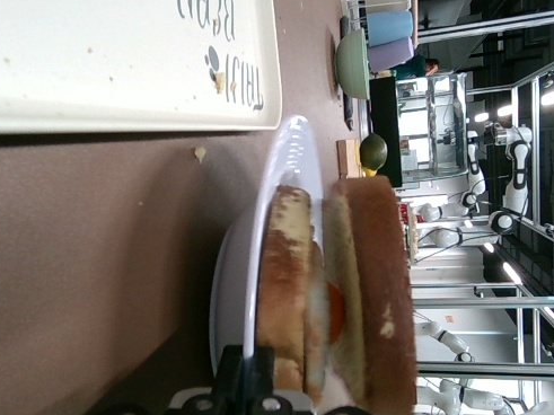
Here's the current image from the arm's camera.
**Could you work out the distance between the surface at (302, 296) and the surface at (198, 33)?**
0.147m

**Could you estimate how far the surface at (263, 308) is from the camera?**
0.160m

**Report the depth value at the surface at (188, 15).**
0.218m

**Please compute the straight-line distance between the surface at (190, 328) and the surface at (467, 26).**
1.875m

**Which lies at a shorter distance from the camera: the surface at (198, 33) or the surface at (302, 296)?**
the surface at (302, 296)

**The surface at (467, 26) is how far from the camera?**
1.722m

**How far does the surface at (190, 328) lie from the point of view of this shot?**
0.200m

